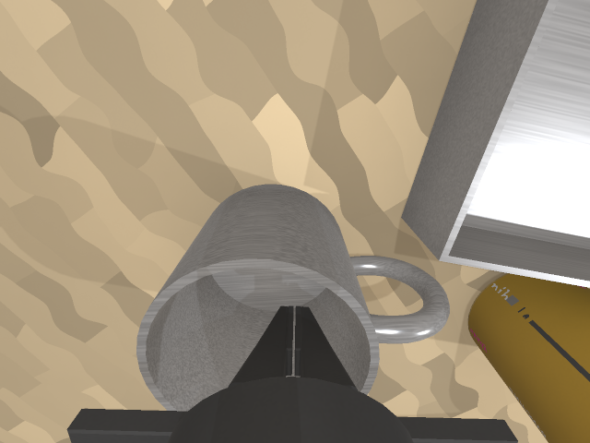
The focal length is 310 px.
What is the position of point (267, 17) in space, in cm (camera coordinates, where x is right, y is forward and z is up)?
(-1.2, 13.6, 8.9)

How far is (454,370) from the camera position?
0.704 ft

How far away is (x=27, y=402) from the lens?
22.4 cm

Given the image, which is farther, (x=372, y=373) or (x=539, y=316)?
(x=539, y=316)

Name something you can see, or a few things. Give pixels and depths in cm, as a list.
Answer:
- mug [249, 298]: 18.6 cm

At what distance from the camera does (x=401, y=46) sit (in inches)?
5.54

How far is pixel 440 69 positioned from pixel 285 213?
0.324 feet

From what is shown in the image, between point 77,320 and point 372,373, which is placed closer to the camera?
point 372,373

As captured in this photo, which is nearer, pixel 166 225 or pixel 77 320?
pixel 166 225

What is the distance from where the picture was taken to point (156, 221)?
17.2 cm

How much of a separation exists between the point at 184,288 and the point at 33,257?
10.8 centimetres

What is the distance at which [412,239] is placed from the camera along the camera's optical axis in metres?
0.177

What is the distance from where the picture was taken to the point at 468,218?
16.8 centimetres

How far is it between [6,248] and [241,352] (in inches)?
5.77

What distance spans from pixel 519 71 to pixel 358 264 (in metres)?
0.098

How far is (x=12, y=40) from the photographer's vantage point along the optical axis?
0.139m

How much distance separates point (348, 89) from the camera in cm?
14.7

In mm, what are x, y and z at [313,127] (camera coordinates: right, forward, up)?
(9, 154, 46)
